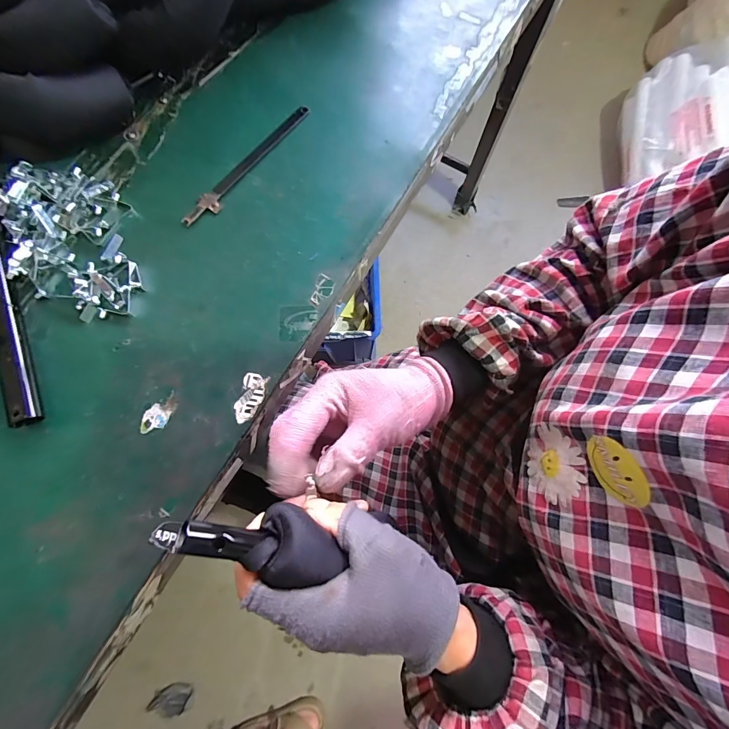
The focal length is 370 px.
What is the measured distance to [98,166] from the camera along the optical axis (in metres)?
0.368

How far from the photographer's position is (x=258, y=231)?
1.164ft

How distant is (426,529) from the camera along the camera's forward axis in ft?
1.260

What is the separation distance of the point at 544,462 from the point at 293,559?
0.171 meters

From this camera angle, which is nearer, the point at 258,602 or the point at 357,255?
the point at 258,602

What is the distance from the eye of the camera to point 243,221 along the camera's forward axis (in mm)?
356

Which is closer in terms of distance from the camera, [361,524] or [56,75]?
[361,524]

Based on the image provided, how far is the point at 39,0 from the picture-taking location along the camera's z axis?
0.950 ft

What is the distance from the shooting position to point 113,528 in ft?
0.959

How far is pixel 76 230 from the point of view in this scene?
0.347m

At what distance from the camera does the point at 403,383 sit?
27.1 cm

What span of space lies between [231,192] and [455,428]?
0.331 m

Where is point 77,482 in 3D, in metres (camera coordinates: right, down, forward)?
(-0.234, 0.097, 0.301)

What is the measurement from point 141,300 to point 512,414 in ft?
1.197

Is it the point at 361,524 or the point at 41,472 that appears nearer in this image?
the point at 361,524

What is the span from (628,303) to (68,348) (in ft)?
1.495

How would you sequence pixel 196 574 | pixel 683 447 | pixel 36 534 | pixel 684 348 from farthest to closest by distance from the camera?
pixel 196 574 > pixel 36 534 > pixel 684 348 > pixel 683 447

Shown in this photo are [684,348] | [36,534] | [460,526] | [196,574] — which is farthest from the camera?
[196,574]

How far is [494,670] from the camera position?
22.0 centimetres

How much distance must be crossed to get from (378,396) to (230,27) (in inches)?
17.61

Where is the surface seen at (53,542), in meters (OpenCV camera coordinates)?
(-0.245, 0.140, 0.290)

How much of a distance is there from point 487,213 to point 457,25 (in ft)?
2.748

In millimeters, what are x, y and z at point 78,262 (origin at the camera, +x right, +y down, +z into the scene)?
(-266, -95, 342)
